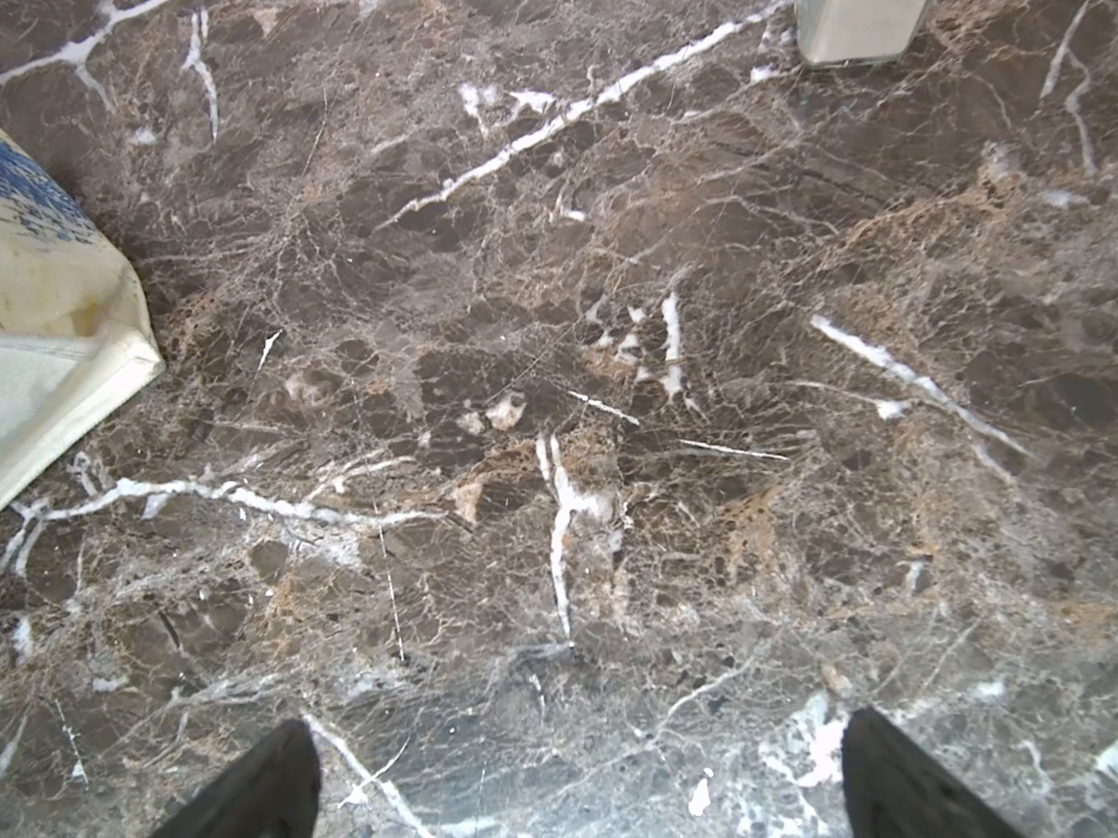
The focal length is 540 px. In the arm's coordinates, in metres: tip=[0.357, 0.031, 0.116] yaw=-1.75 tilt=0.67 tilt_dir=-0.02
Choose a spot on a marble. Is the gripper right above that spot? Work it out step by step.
Marble: pixel (711, 393)
Where the gripper would land: (615, 646)
Offset right in the picture: about 0.037 m
Offset up in the picture: about 0.087 m
Picture right, in the arm's axes = (cos(yaw), sin(yaw)) = (cos(-1.75), sin(-1.75)) = (-0.178, -0.984)
Picture up, in the arm's axes = (-sin(yaw), cos(yaw)) = (0.984, -0.178)
Move = offset right * picture right + offset up * picture up = 0.037 * (-0.178, -0.984) + 0.087 * (0.984, -0.178) = (0.079, -0.052) m
Target = tip + move = (0.357, 0.031) + (0.079, -0.052) = (0.436, -0.021) m
Length of the move = sqrt(0.079^2 + (-0.052)^2) = 0.095 m
Lined up (within 0.02 m)? 0.095 >= 0.02, so no
